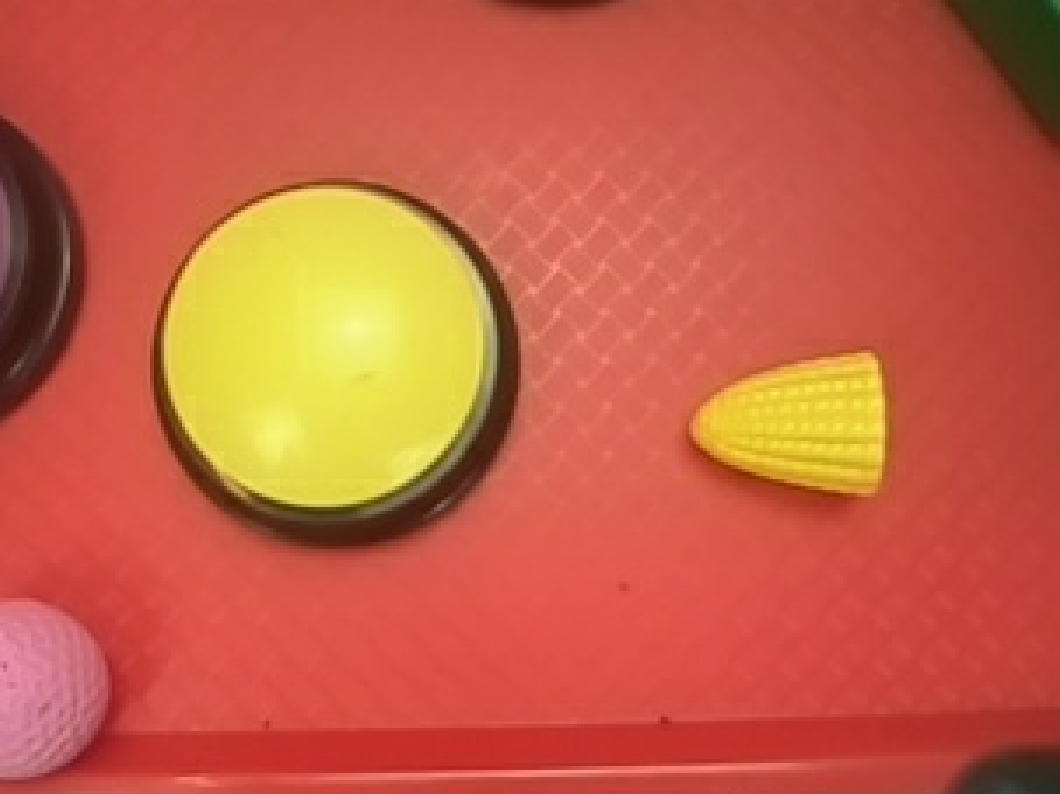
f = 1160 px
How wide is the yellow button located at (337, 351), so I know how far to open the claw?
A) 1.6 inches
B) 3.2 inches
B)
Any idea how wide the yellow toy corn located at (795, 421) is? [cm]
2.9 centimeters
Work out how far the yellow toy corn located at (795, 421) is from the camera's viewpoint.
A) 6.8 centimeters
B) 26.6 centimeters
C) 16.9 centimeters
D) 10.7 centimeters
B)
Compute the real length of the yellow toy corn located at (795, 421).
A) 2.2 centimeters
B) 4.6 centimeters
B)
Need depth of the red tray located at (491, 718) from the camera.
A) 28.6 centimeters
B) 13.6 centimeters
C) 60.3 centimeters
A)
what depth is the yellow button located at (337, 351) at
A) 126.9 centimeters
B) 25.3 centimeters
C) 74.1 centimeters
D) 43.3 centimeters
B)
